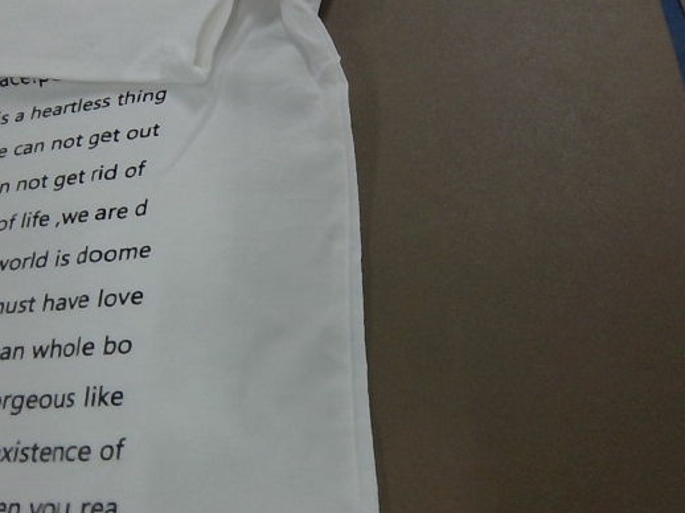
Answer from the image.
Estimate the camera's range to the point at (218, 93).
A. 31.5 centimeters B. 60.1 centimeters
A

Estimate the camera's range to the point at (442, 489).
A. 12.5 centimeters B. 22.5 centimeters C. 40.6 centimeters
B

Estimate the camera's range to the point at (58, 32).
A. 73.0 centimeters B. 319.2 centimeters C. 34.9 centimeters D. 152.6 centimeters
C

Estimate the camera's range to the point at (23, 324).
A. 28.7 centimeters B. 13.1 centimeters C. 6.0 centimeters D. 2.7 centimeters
A

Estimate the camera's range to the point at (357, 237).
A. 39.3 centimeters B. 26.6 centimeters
B

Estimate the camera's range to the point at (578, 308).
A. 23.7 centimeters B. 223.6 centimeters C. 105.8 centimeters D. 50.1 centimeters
A

